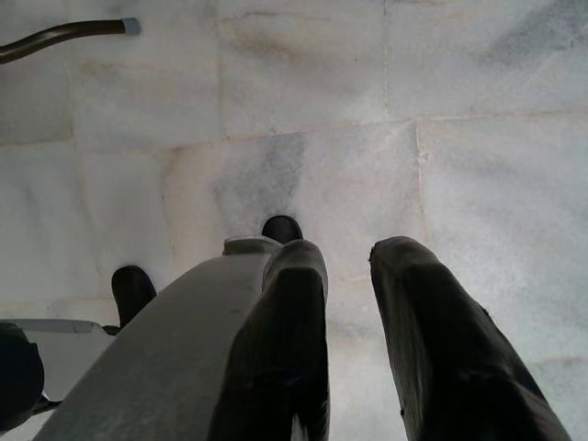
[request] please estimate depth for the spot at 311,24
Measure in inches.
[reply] about 24.5in
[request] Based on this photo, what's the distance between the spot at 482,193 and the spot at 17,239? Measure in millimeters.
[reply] about 829mm
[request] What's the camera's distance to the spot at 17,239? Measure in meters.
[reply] about 0.683m
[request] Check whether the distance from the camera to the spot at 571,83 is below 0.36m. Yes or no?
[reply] no
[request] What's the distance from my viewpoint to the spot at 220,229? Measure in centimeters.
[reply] about 64.9cm
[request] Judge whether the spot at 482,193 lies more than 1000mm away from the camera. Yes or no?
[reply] no
